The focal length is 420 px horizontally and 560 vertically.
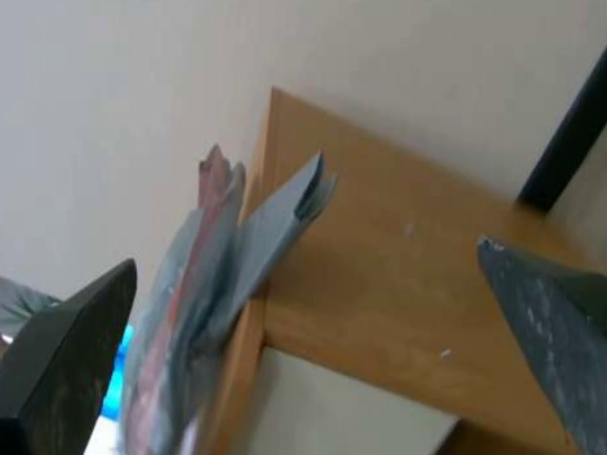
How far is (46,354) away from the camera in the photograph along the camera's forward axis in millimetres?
81

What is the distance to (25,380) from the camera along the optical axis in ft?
0.248

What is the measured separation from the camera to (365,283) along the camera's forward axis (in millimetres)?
344

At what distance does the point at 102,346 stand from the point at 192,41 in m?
0.523

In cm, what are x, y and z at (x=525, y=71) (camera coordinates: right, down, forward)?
(31.7, -16.8, 62.0)

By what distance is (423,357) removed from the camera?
0.316m

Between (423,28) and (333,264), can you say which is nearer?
(333,264)

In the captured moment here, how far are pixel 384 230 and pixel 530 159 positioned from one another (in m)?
0.394

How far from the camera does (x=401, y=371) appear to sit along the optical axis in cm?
31.0

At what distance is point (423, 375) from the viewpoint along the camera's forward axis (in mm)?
314

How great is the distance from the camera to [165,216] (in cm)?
67.8

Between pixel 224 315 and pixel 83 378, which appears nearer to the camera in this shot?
pixel 83 378

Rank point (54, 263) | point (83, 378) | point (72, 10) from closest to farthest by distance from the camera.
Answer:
1. point (83, 378)
2. point (72, 10)
3. point (54, 263)

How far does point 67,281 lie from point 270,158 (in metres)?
0.504

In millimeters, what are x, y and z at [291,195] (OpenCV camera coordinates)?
(-8, -16, 279)

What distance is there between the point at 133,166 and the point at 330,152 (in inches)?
13.26

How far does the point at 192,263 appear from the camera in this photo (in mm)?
310

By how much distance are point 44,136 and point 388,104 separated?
0.517 metres

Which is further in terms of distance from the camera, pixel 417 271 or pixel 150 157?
pixel 150 157

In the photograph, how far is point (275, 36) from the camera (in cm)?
57.3

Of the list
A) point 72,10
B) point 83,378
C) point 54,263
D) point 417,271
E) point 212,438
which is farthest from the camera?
point 54,263

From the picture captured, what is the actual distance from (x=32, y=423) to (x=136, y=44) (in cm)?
56.7

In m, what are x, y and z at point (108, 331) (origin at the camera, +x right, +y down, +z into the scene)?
(-0.049, 0.020, 0.104)
